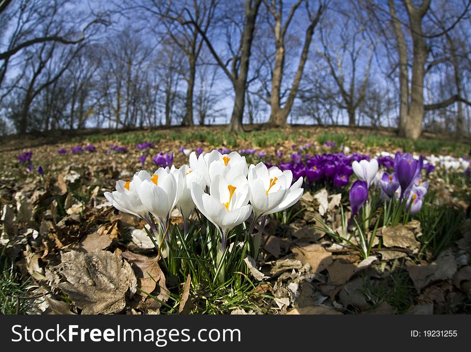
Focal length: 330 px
Depth to the purple crocus flower seen at 404,170, please.
Options: 39 cm | 78 cm
39 cm
Between the spot at pixel 13,254 and the dry curled leaf seen at 97,281, which is nearer the lens?
Options: the dry curled leaf seen at 97,281 | the spot at pixel 13,254
the dry curled leaf seen at 97,281
depth of the white crocus flower seen at 223,203
Options: 26 cm | 49 cm
26 cm
